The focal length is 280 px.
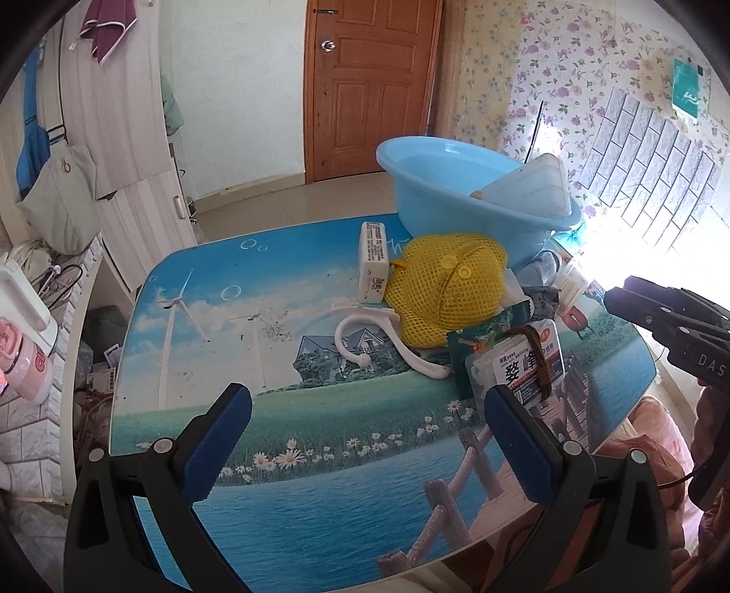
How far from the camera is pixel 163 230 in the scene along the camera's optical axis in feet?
2.601

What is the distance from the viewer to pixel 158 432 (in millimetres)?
148

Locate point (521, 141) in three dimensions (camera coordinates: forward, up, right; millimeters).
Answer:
(1203, 919, 865)

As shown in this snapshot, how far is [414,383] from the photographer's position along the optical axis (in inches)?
7.71

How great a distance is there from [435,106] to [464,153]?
1638 millimetres

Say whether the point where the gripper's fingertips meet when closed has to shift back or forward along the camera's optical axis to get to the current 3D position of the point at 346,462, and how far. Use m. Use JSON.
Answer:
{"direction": "forward", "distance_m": 0.023}

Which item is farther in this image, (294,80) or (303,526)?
(294,80)

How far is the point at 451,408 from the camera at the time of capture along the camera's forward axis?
18.3 centimetres

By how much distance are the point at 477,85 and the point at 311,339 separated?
1.872 m

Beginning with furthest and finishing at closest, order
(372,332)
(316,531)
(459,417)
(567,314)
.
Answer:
(567,314) → (372,332) → (459,417) → (316,531)

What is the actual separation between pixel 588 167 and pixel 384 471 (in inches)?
60.14

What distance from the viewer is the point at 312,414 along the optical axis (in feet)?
0.575

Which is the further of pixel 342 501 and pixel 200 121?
pixel 200 121

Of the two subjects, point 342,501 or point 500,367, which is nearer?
point 342,501

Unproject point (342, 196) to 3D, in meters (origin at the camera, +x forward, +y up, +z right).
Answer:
(1.517, 0.620, -0.142)

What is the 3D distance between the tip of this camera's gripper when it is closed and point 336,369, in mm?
75

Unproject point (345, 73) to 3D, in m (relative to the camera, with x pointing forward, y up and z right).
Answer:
(1.183, 1.309, -0.123)

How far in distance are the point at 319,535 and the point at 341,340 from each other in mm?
137

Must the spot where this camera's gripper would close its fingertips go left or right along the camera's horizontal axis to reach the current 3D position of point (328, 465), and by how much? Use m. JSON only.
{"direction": "left", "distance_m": 0.024}

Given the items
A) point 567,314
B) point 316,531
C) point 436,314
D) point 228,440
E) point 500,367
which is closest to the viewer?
point 228,440

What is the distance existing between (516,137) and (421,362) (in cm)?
163.3

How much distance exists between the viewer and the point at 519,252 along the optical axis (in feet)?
0.809

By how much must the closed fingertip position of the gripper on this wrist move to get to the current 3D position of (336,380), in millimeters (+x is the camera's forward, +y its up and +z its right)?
(64, -19, -22)

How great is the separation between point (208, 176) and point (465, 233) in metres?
1.550

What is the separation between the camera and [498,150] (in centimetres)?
136.4

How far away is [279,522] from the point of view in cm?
12.3

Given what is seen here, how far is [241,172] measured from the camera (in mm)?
1350
